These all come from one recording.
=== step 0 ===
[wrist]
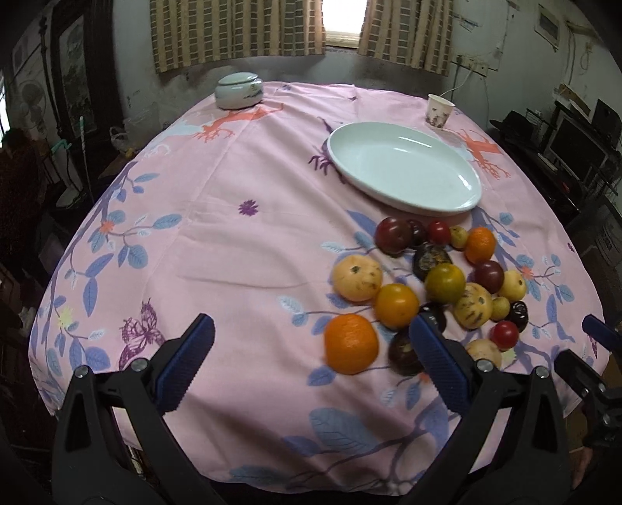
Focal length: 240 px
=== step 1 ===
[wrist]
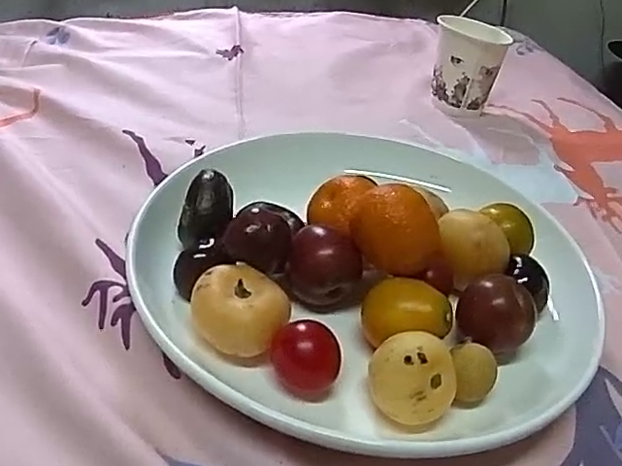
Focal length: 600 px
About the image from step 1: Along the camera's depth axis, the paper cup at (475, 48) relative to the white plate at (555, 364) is farther.
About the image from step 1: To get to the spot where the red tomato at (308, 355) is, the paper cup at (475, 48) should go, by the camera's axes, 0.18 m to the left, 0.25 m down and 0.20 m back.
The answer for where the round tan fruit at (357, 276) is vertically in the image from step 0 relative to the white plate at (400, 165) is down.
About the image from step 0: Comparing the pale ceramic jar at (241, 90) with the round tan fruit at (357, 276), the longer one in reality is the pale ceramic jar.
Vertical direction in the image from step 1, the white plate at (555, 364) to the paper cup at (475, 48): up.
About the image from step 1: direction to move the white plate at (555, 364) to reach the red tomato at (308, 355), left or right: left
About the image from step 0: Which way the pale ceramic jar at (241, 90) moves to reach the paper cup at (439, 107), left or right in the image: right.
